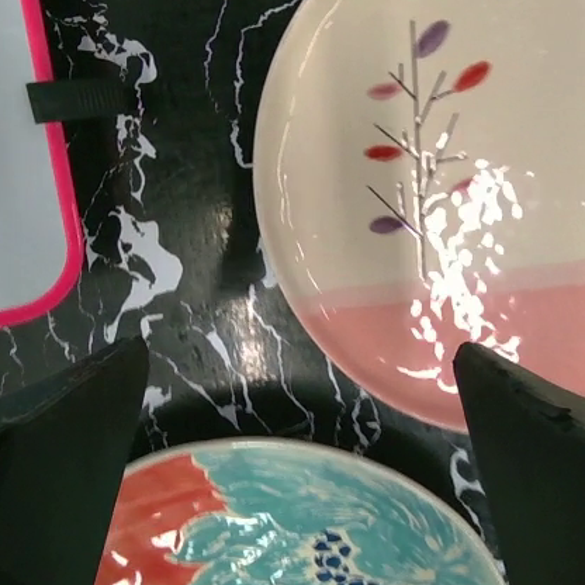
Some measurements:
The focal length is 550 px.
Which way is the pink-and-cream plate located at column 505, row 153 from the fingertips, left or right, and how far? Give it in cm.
Right by 7.5 cm
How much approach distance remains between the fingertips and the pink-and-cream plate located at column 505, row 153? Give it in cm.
Around 8.7 cm
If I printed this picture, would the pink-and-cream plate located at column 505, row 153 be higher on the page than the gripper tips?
Yes
